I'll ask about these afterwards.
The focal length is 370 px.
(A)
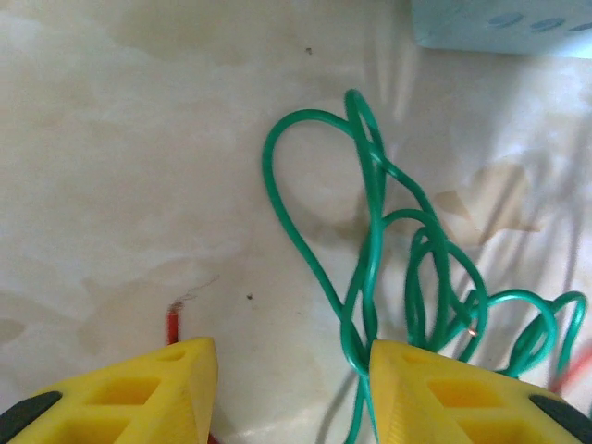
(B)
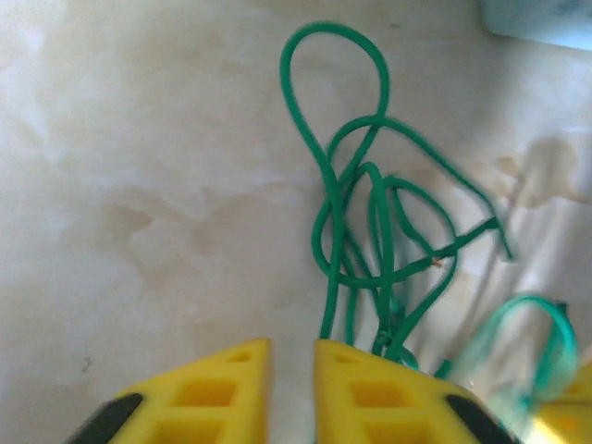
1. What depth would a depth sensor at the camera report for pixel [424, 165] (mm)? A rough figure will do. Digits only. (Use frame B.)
127
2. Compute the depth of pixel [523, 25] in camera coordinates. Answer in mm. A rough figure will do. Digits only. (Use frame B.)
128
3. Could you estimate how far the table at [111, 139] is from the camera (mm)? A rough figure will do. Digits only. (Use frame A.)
94
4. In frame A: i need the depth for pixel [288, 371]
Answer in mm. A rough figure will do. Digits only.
106
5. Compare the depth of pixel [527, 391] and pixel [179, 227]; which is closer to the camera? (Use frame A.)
pixel [527, 391]
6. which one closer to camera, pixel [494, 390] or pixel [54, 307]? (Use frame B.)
pixel [54, 307]
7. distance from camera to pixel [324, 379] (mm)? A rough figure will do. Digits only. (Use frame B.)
70
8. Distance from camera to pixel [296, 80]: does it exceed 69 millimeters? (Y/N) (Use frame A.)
Y.
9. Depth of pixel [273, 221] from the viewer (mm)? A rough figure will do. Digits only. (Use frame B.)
112
